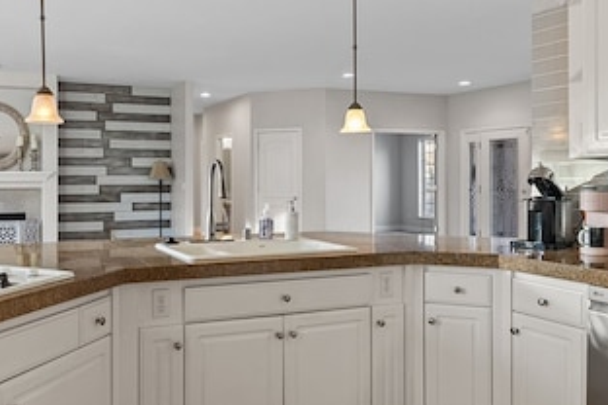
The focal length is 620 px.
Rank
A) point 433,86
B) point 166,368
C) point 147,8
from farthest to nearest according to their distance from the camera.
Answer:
1. point 433,86
2. point 147,8
3. point 166,368

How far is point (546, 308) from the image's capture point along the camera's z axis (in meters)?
2.63

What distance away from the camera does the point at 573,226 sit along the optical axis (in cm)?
306

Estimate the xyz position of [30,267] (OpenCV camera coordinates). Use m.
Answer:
(-0.98, 0.24, 2.10)

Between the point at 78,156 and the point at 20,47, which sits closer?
the point at 20,47

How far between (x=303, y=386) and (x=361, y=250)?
2.13ft

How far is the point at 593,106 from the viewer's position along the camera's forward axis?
274 centimetres

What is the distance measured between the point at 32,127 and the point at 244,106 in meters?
3.27

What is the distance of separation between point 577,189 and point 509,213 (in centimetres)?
596

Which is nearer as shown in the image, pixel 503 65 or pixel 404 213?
pixel 503 65

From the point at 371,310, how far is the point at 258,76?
5.19m

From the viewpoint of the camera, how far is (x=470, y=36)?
18.9 ft

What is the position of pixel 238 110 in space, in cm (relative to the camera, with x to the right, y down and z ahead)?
(-102, -140, 930)

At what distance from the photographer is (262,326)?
2.54 metres

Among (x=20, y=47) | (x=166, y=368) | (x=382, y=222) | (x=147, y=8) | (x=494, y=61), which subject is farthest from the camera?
(x=382, y=222)

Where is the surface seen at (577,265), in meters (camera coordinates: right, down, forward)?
(0.99, 0.23, 2.51)

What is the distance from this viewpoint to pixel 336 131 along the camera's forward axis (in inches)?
338

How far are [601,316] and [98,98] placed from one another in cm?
625

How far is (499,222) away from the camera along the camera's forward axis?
8968mm

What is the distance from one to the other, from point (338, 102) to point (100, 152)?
10.9 feet

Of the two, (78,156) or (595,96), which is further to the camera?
(78,156)

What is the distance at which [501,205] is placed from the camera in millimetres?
8903

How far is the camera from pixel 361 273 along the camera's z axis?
278cm
